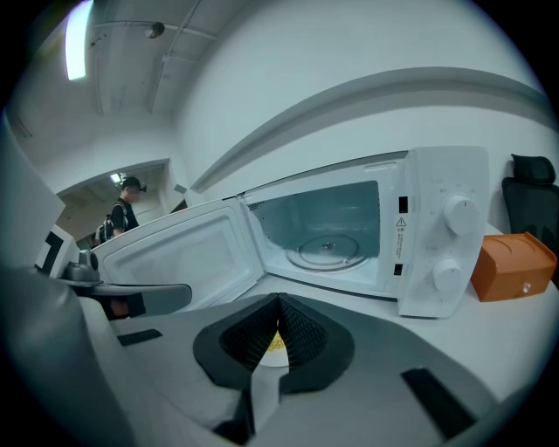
Estimate, in the real 3D scene, the distance from pixel (369, 180) to pixel (304, 152).
Answer: about 0.872m
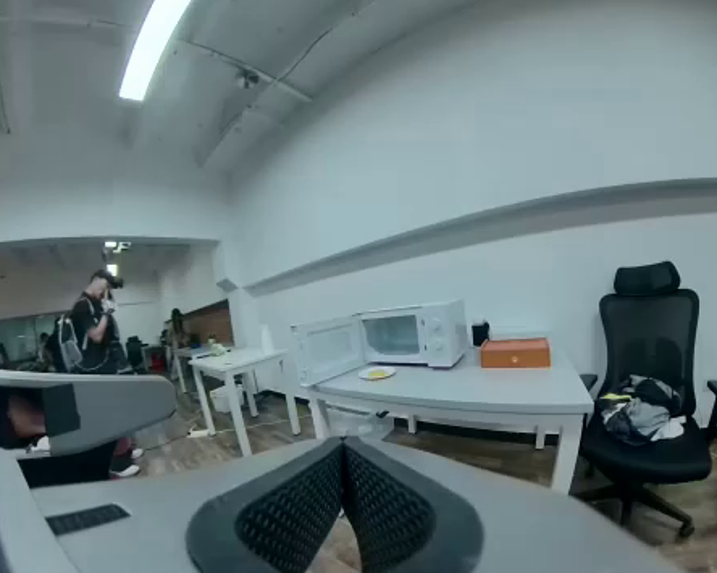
Estimate, in the real 3D scene, the distance from pixel (388, 133) to pixel (328, 286).
Answer: about 1.376m
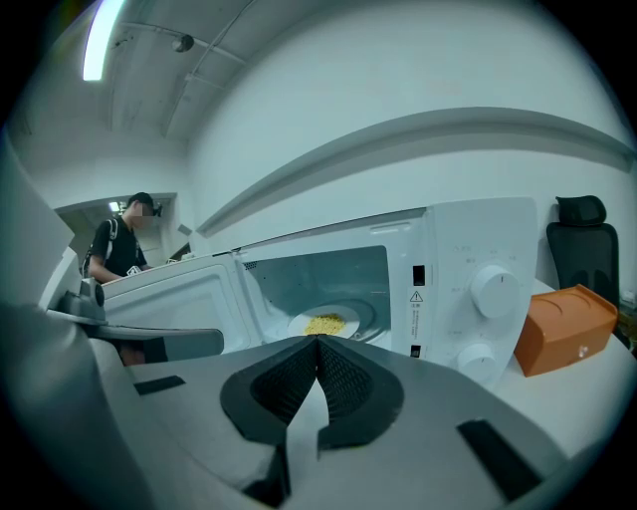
Estimate, in the real 3D scene, the distance from pixel (431, 140) to pixel (276, 197).
Answer: about 1.111m
